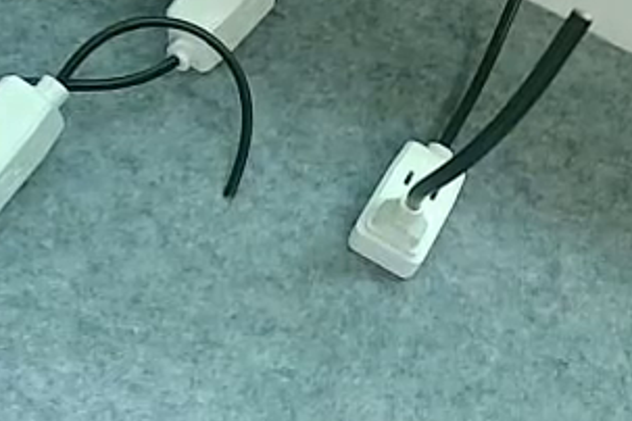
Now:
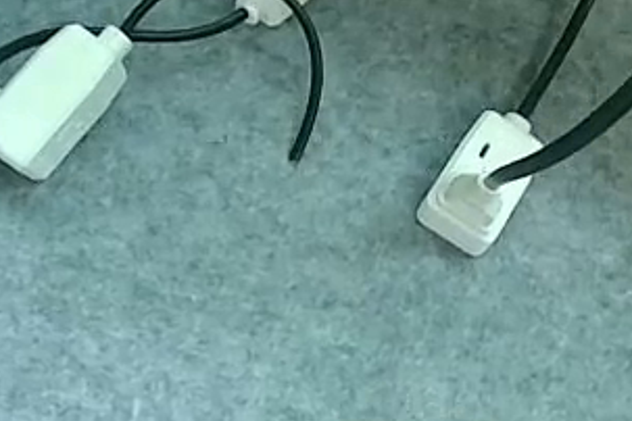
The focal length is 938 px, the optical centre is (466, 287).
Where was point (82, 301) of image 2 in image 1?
[27, 338]
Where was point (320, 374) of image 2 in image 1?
[261, 396]
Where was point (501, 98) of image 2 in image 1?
[424, 130]
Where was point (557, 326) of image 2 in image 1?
[487, 340]
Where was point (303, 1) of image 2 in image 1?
[231, 47]
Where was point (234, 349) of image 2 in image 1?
[178, 377]
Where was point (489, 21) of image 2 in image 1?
[409, 60]
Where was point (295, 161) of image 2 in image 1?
[229, 197]
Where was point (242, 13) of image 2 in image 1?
[174, 60]
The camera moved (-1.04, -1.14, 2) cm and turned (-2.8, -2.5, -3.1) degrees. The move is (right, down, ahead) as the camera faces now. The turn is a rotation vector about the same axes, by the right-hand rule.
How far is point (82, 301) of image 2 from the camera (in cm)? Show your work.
Same point in image 1: (27, 338)
Lens distortion: small
Corrected for the turn = (27, 338) rotated by (2.8, 2.5, 3.1) degrees = (75, 269)
Shift in y = 269 - 301 = -32 px
Pixels from centre = 269 - 287 = -18 px
Depth = (focal length × move down - pixels from centre × move ahead) / shift = (938 × (-1.14) - (-18) × 2) / (-32) = (-1069.32 - (-36)) / (-32) = -1033.32 / (-32) = 32.3 cm
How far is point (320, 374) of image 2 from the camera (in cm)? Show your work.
Same point in image 1: (261, 396)
Lens distortion: small
Corrected for the turn = (261, 396) rotated by (2.8, 2.5, 3.1) degrees = (300, 339)
Shift in y = 339 - 374 = -35 px
Pixels from centre = 339 - 287 = 52 px
Depth = (focal length × move down - pixels from centre × move ahead) / shift = (938 × (-1.14) - 52 × 2) / (-35) = (-1069.32 - 104) / (-35) = -1173.32 / (-35) = 33.5 cm
